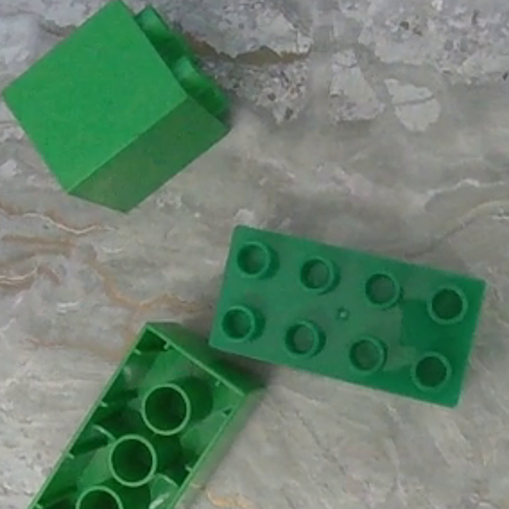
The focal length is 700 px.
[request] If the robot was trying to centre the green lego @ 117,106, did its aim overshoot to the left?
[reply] No.
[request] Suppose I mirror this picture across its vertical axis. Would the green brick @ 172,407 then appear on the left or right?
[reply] Right.
